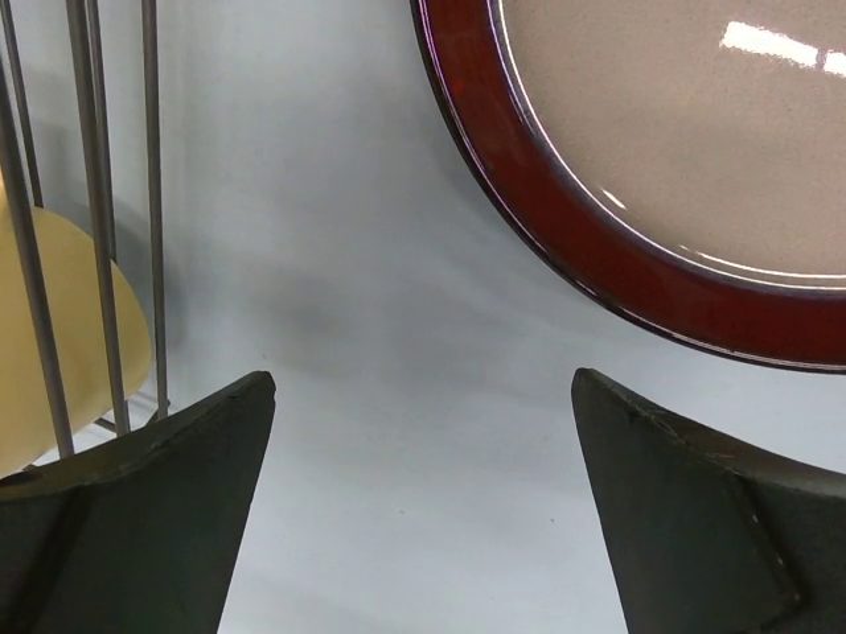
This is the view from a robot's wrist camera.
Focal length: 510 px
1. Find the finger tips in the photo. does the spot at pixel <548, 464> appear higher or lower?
The spot at pixel <548, 464> is lower in the photo.
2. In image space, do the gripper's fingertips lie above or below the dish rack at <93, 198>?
In the picture, the gripper's fingertips are below the dish rack at <93, 198>.
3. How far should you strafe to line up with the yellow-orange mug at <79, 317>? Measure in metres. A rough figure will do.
0.11 m to the left.
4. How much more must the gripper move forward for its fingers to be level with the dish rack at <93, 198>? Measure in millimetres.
Around 63 mm forward.
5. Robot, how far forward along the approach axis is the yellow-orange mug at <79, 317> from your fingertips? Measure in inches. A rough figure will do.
Close to 1 in.
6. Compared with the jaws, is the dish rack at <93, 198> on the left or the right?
Should be left.
